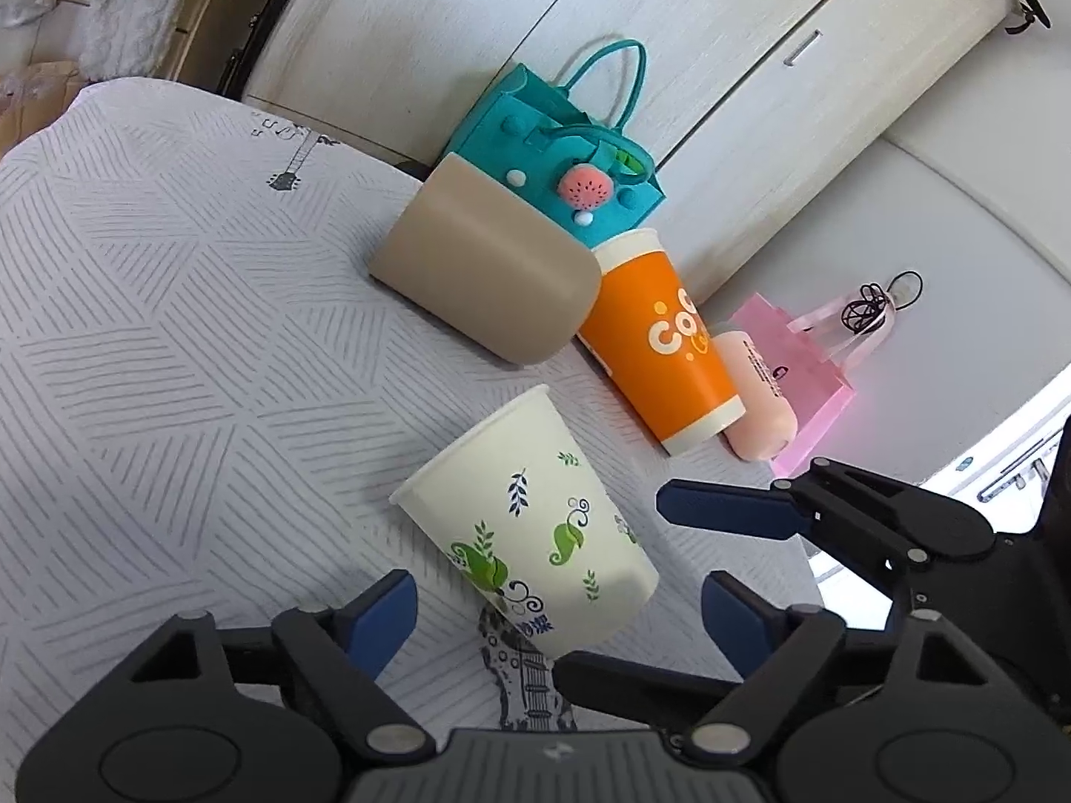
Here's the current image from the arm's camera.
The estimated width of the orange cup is 69 mm.
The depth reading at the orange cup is 327 mm.
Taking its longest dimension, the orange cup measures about 137 mm.
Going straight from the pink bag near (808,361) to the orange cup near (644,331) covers 704 mm.
